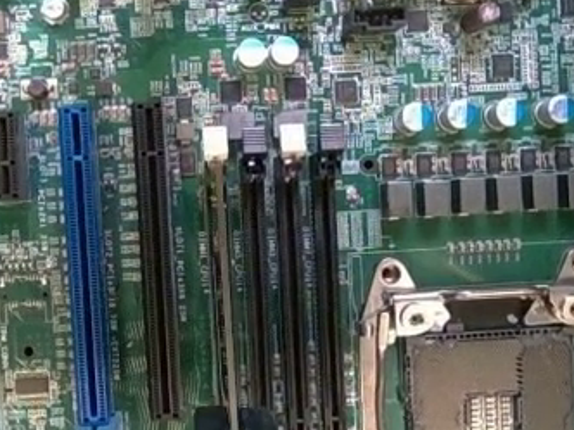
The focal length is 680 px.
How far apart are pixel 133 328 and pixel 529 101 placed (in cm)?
13.5

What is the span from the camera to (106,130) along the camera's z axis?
0.195 metres

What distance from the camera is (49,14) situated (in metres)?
0.191

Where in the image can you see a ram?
[230, 332]

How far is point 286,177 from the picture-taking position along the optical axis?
0.197m

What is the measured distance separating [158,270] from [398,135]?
81mm

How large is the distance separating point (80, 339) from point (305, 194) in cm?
7.7

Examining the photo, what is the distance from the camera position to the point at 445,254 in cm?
21.0

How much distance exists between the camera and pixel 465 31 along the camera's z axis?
21.1cm

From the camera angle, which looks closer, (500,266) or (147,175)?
(147,175)

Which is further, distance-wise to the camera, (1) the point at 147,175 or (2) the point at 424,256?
(2) the point at 424,256

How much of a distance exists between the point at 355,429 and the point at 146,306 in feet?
0.240

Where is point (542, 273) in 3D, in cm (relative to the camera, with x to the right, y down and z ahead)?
(7.4, 1.8, 21.4)

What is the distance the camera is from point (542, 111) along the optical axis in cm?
21.0

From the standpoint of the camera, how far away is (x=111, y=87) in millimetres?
194

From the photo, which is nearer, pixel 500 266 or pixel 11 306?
pixel 11 306

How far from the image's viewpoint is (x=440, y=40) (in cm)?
21.0

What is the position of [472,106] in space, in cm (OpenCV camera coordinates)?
(5.2, -3.1, 20.3)
